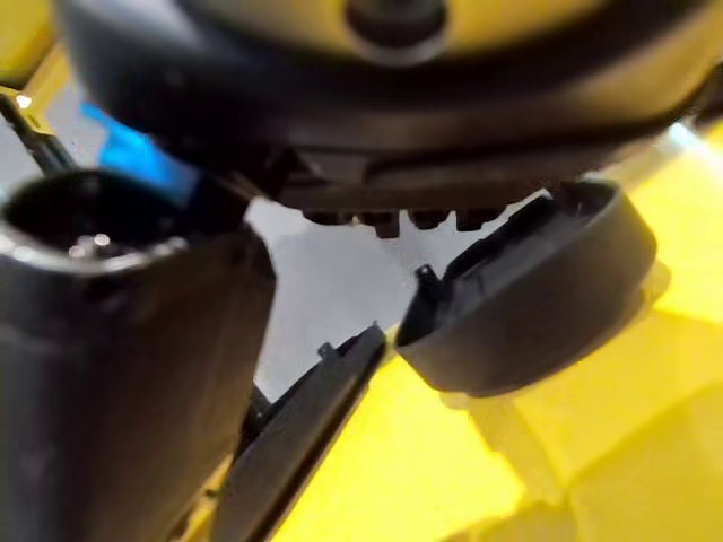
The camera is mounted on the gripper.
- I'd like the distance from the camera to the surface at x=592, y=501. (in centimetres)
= 8.4
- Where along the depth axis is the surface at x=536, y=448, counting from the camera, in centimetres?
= 10.9
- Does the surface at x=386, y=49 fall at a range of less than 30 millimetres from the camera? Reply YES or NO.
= NO
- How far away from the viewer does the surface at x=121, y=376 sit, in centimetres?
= 3.9
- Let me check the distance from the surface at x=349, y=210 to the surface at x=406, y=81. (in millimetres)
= 33
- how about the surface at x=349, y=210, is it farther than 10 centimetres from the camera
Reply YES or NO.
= NO
